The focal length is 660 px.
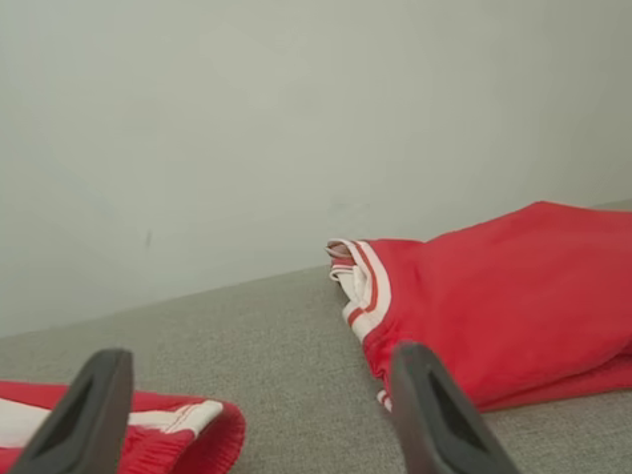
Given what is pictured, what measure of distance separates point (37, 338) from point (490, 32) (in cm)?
40.4

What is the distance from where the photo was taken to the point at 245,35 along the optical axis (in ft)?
1.697

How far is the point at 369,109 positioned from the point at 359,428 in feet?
1.111

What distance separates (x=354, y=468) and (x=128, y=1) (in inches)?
15.63

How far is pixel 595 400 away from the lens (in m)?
0.256

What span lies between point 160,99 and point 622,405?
399 millimetres

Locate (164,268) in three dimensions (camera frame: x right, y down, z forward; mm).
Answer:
(-131, 28, 558)

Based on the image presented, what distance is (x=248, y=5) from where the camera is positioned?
51.2 cm

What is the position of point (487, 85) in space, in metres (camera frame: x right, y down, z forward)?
(0.137, -0.120, 0.546)

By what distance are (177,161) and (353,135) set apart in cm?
14.5

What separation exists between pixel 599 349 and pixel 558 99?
1.119 feet

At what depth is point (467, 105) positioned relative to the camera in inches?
21.74

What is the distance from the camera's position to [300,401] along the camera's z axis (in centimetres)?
28.5

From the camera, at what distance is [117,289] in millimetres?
556

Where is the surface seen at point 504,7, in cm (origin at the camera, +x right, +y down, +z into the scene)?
(14.3, -17.3, 52.2)

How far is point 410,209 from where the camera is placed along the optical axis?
1.893 ft

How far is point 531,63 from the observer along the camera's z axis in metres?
0.538

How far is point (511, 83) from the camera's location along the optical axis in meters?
0.545
